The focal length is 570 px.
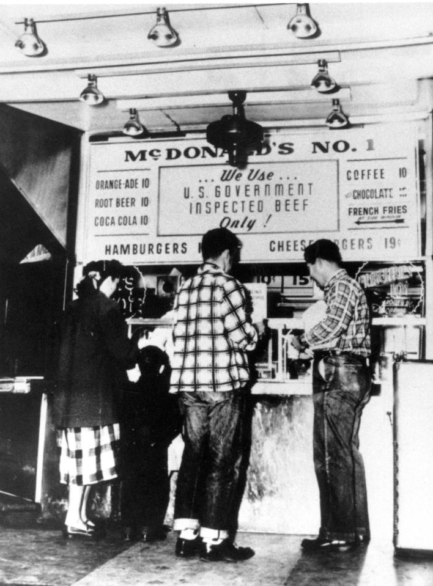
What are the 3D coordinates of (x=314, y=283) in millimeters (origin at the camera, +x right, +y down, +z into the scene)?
(780, -78, 4574)

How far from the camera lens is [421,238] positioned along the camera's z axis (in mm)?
3996

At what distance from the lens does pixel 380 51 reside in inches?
139

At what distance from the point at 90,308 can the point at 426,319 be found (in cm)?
226

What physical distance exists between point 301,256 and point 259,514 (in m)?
1.79

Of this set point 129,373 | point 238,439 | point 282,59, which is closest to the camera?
point 238,439

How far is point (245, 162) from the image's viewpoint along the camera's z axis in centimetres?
427

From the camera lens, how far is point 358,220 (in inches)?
161

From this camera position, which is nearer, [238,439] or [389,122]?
[238,439]

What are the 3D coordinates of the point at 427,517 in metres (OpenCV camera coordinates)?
(1.14, 1.21, 3.09)

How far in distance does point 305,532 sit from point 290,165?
2.55 metres

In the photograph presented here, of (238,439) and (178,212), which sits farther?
(178,212)

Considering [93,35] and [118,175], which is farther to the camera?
[118,175]

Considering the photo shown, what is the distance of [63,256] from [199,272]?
166cm

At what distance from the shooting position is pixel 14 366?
4176mm

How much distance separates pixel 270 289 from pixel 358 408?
4.60ft

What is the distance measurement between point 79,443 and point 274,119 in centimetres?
271

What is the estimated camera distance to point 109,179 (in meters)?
4.45

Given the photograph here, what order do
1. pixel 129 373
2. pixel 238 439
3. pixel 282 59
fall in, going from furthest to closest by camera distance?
pixel 129 373, pixel 282 59, pixel 238 439

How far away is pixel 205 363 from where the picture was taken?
3043mm

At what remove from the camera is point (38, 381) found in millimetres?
3893

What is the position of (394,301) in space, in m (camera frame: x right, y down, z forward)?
(1.26, 0.06, 4.05)

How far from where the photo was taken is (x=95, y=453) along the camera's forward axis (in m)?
3.39
